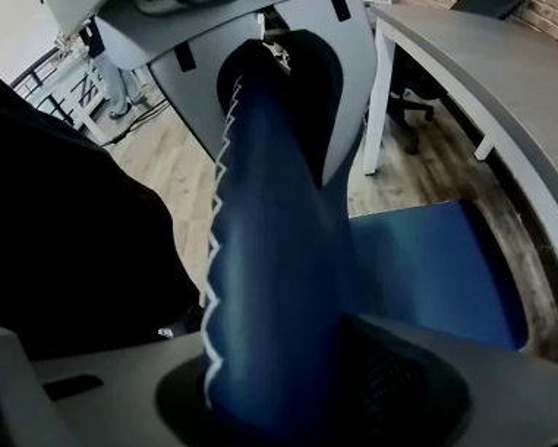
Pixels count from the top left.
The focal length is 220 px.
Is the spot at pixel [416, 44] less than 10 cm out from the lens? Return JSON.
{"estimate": false}

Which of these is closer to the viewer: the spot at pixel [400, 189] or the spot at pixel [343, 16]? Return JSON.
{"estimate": "spot at pixel [343, 16]"}

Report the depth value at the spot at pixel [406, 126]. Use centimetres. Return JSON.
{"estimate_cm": 97.2}

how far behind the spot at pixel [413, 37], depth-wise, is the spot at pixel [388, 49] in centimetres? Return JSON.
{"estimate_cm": 19.1}

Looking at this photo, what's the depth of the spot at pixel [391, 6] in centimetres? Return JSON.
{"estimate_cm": 40.8}

